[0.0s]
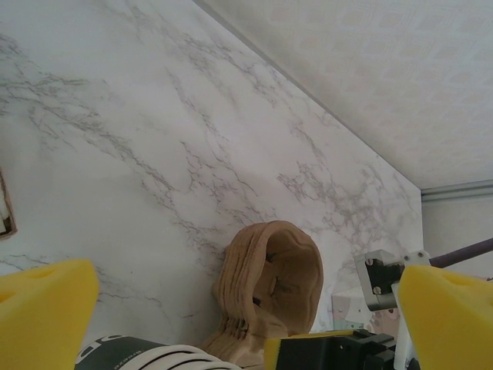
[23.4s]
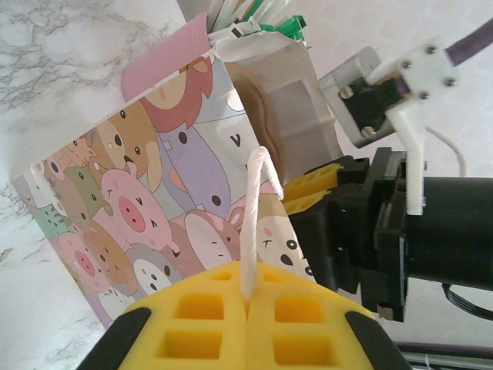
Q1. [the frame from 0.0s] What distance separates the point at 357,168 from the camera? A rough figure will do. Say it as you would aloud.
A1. five hundred ninety-two millimetres

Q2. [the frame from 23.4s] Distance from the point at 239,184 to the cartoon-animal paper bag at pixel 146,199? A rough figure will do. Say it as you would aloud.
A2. seventy-three millimetres

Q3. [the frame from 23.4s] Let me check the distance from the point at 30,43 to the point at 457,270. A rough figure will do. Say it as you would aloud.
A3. four hundred twenty-three millimetres

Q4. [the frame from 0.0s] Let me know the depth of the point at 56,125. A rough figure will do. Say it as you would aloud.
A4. two hundred fifty millimetres

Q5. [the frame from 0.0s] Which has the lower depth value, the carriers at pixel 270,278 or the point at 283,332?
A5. the point at 283,332

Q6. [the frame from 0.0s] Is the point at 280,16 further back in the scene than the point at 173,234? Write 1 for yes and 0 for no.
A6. 1

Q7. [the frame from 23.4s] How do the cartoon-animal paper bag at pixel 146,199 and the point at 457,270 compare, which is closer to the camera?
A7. the point at 457,270

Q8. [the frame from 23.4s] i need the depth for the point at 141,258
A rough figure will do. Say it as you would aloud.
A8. two hundred sixteen millimetres

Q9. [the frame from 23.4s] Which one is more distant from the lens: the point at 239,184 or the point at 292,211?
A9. the point at 292,211

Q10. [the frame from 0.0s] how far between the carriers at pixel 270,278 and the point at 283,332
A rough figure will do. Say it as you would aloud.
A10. sixty-six millimetres

